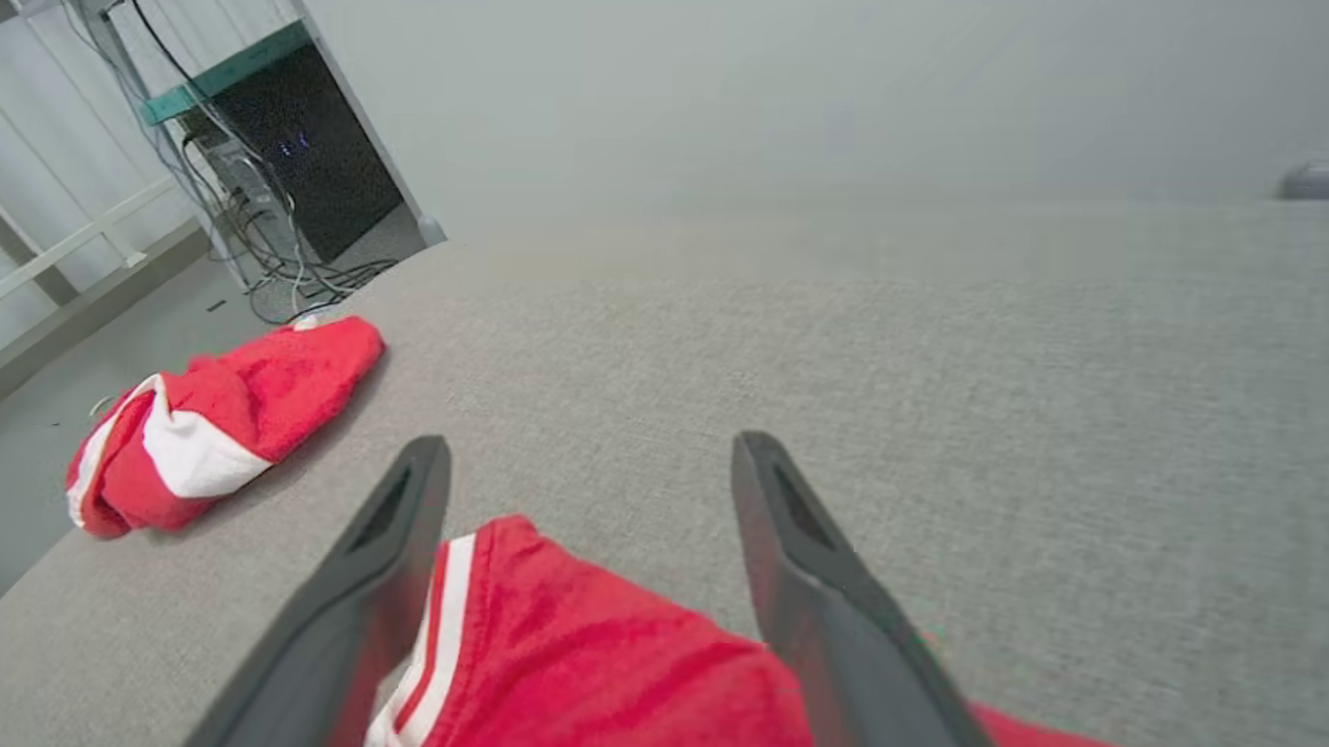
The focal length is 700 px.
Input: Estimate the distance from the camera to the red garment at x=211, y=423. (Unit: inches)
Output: 13 inches, roughly.
